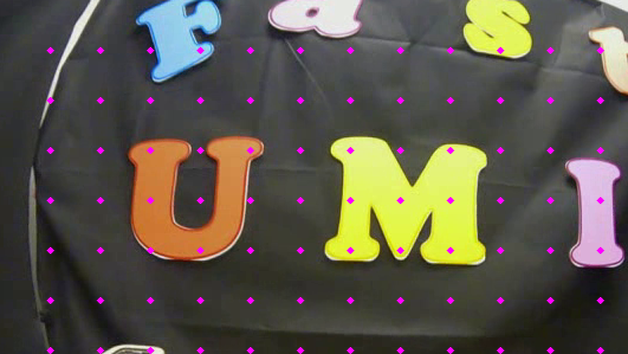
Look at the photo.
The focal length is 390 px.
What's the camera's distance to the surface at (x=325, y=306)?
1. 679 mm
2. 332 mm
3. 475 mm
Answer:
1
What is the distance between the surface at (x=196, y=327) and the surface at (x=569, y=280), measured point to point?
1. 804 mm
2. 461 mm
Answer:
1
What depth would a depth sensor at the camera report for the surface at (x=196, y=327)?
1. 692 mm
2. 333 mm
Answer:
1
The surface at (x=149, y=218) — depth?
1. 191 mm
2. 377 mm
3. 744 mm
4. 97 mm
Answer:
3
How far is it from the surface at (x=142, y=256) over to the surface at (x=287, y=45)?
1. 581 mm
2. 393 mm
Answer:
1
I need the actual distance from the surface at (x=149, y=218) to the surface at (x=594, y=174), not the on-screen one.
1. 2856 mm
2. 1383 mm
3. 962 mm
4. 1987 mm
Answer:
3
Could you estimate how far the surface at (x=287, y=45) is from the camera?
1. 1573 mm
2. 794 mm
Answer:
2
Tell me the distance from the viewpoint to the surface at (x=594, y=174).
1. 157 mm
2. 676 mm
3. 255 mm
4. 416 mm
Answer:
2
